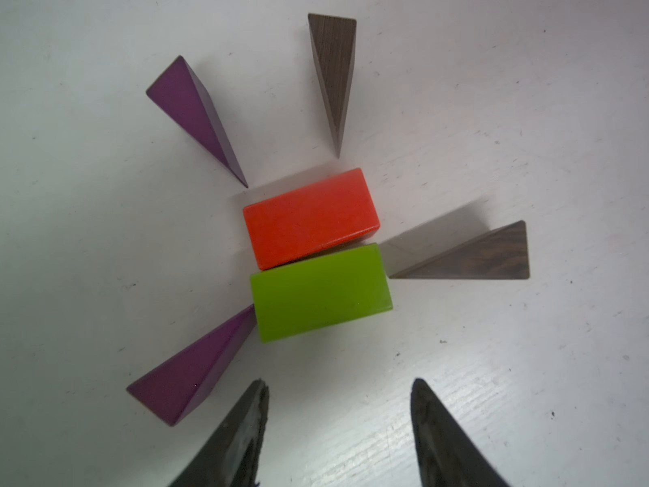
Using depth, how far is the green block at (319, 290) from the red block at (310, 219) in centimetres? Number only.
3.1
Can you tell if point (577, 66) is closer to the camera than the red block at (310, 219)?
No
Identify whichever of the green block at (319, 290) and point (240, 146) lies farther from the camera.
point (240, 146)
